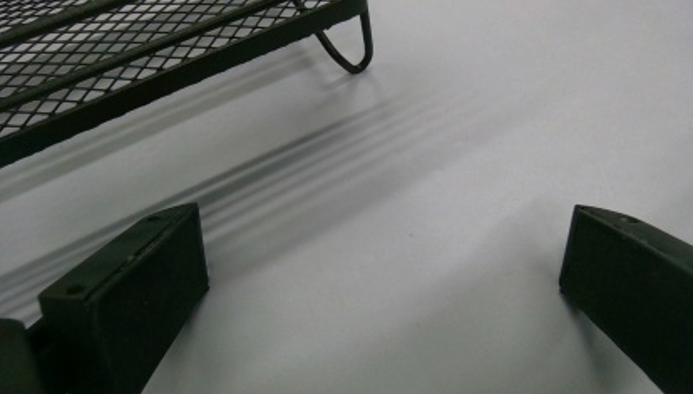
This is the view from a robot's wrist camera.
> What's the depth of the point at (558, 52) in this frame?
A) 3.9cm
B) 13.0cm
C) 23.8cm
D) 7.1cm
B
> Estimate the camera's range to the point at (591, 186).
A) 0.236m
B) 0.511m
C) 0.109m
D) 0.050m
C
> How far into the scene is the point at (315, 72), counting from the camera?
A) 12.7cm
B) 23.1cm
A
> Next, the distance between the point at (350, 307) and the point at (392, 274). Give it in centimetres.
1.4cm
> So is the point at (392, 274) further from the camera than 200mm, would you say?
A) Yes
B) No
B
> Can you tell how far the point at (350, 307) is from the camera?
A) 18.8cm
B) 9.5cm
B
